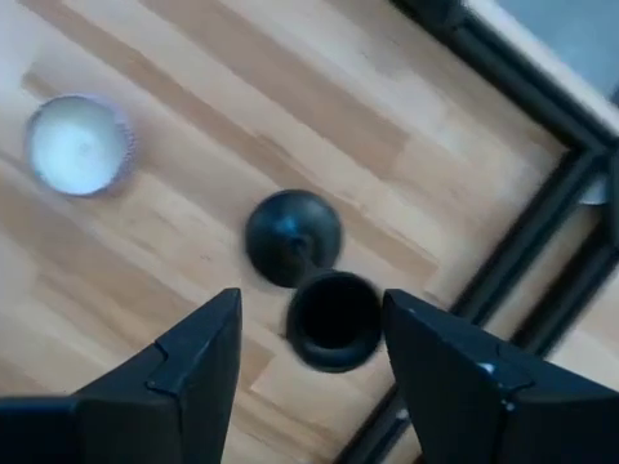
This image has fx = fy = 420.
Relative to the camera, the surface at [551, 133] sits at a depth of 12in.
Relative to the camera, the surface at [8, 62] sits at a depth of 10in.
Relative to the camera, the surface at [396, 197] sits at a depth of 12in.
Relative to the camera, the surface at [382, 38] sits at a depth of 11in.
